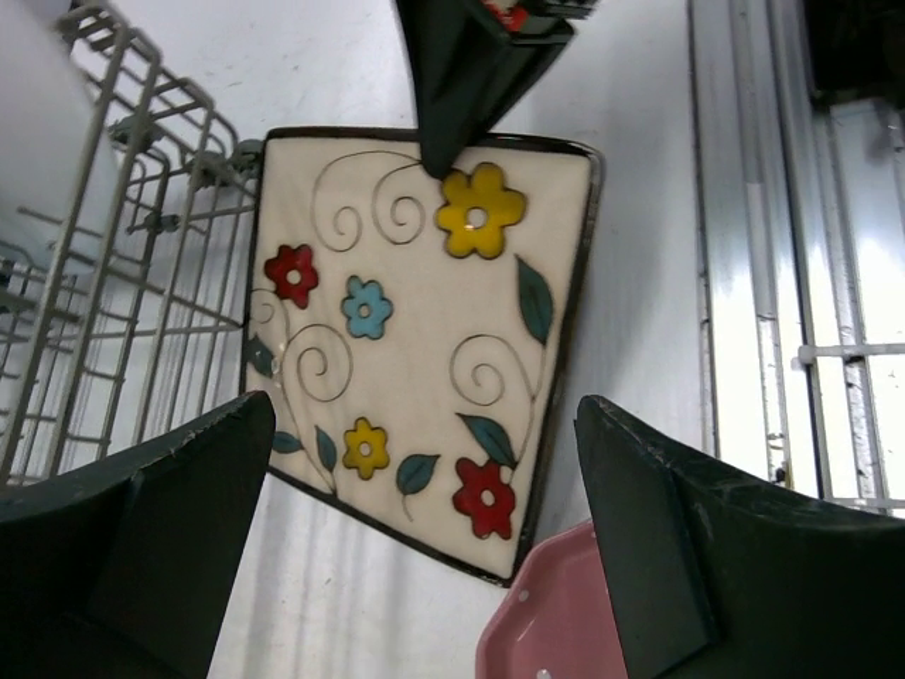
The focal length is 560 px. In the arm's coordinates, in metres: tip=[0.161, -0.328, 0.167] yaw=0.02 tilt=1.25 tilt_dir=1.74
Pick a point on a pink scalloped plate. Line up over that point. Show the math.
Pink scalloped plate: pixel (552, 630)
Spot straight below the gripper: (542, 462)
Offset right in the picture: about -0.004 m
Offset up in the picture: about -0.073 m
Picture right, in the arm's axes = (cos(yaw), sin(yaw)) = (cos(0.02), sin(0.02)) = (1.000, 0.020)
Picture up, in the arm's axes = (-sin(yaw), cos(yaw)) = (-0.020, 1.000)
Move = offset right * picture right + offset up * picture up = -0.004 * (1.000, 0.020) + (-0.073) * (-0.020, 1.000) = (-0.003, -0.073) m
Target = tip + move = (0.161, -0.328) + (-0.003, -0.073) = (0.158, -0.401) m
Distance to move = sqrt((-0.003)^2 + (-0.073)^2) = 0.073 m
Lined up before the move (within 0.02 m)? 0.073 >= 0.02, so no
